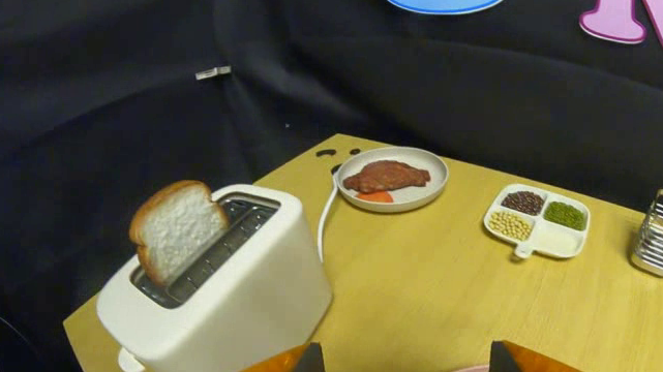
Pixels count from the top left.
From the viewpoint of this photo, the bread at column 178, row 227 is 26.6cm away.
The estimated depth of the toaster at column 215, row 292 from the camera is 22.2cm.
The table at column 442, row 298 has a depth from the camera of 36.5cm.
